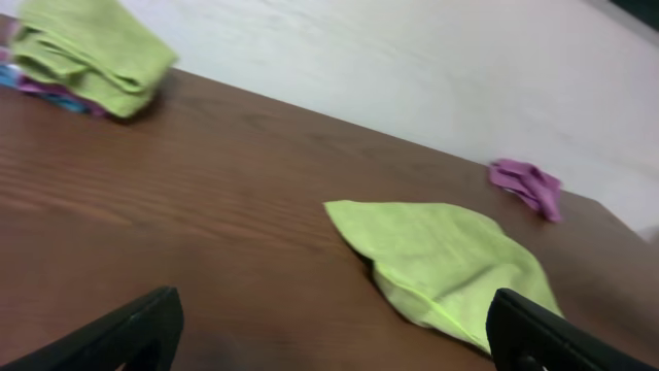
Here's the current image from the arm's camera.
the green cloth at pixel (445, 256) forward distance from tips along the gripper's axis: 11.0 inches
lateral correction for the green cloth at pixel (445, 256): Right
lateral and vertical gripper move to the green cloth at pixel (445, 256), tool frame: Right 5.8 inches, down 7.9 inches
